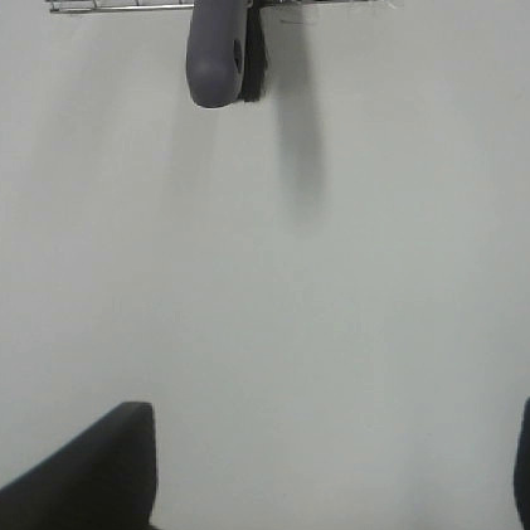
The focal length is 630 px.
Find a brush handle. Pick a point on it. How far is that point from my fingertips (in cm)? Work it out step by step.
Where the fingertips would meet: at (335, 444), depth ≈ 12.0 cm
Brush handle: at (217, 37), depth ≈ 33.1 cm
Forward = object depth - fingertip depth = 33.1 - 12.0 = 21.1 cm
Right of the fingertips ≈ -6.1 cm
Down from the fingertips ≈ -15.9 cm
Straight-line distance = √(forward² + right² + down²) = √(21.1² + (-6.1)² + (-15.9)²) = 27.1 cm
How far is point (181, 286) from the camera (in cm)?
40.9
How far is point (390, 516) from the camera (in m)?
0.34
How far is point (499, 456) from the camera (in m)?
0.35
